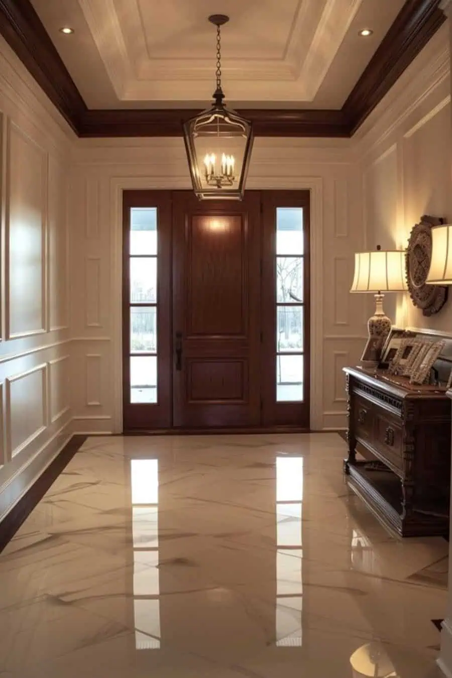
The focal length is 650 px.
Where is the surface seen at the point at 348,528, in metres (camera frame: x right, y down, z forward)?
(0.68, 1.06, 3.64)

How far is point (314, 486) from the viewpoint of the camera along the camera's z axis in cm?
443

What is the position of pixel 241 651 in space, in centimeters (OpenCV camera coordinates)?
(6, 113, 235)

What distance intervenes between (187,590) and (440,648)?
1.07 meters

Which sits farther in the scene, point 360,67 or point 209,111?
point 360,67

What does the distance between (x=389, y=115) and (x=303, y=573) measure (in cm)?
361

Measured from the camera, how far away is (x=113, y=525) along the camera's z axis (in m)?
3.70

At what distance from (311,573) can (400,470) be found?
831 millimetres

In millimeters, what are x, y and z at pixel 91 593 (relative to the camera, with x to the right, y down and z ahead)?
(-584, 1105, 2828)

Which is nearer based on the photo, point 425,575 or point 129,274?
point 425,575

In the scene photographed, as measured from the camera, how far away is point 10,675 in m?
2.21

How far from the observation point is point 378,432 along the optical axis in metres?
4.02

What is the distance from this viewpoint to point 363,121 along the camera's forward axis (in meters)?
5.57

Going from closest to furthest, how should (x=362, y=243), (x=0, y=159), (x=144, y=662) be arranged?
(x=144, y=662)
(x=0, y=159)
(x=362, y=243)

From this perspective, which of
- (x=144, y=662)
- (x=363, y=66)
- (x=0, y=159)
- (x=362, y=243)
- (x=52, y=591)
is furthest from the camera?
(x=362, y=243)

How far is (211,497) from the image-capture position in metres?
4.22

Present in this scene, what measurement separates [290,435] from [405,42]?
350 cm

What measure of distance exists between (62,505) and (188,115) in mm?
3589

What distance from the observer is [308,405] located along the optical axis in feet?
21.0

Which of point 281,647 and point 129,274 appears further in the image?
point 129,274

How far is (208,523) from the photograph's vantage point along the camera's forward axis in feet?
12.2

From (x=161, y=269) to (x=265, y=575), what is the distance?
379cm

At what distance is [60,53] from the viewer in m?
4.45
